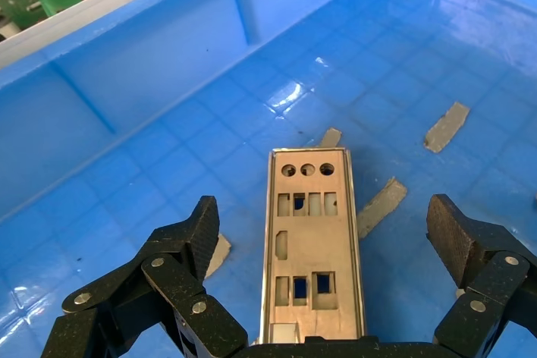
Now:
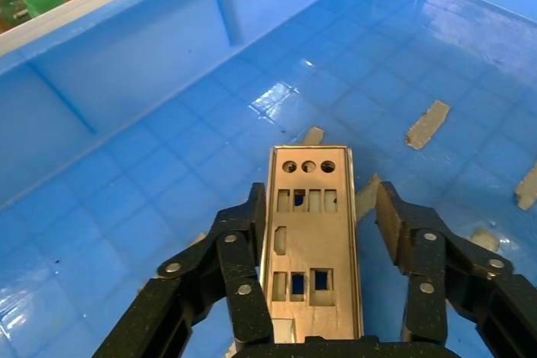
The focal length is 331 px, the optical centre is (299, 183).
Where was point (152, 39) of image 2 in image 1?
[171, 39]
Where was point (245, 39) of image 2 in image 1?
[262, 38]
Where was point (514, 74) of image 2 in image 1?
[536, 76]
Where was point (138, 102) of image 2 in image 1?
[155, 101]
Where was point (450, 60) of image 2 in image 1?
[469, 61]
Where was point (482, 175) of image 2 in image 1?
[501, 180]
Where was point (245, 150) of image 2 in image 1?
[262, 151]
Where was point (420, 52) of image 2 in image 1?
[439, 52]
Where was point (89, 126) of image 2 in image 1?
[108, 125]
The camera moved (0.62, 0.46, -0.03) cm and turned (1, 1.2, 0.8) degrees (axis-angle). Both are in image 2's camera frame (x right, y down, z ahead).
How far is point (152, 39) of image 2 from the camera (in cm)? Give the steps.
Match in image 1: (171, 39)
Lens distortion: small
Without the rotation = (171, 39) rotated by (-1, -1.2, -0.8) degrees = (162, 46)
Disparity in x = 162 - 152 = 10 px
Pixels from centre = 162 - 299 = -137 px
Depth = (focal length * move right - pixels from centre * move ahead) / disparity = (331 * 0.62 - (-137) * (-0.03)) / 10 = (205.22 - 4.11) / 10 = 201.11 / 10 = 20.1 cm
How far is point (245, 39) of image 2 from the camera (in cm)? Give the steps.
Match in image 1: (262, 38)
Lens distortion: small
Without the rotation = (262, 38) rotated by (-1, -1.2, -0.8) degrees = (253, 45)
Disparity in x = 253 - 245 = 8 px, too small to triangulate
Depth: about 26.3 cm
